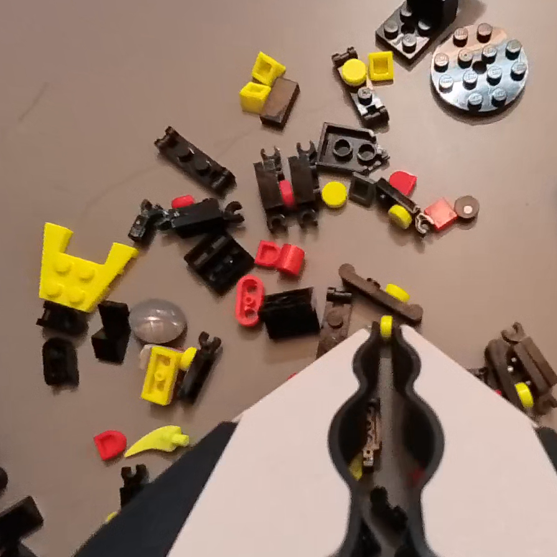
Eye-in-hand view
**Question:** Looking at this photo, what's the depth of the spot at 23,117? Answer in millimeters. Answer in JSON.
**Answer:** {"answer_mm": 210}

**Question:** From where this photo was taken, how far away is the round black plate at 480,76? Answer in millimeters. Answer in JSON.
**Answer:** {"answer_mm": 171}

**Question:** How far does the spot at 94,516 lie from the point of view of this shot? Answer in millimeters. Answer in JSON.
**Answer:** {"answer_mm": 157}

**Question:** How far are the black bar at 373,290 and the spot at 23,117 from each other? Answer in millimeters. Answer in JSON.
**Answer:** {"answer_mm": 138}

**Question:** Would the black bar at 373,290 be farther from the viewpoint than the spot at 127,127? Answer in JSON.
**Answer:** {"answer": false}

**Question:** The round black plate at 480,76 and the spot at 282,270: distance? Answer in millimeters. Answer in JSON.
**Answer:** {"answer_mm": 93}

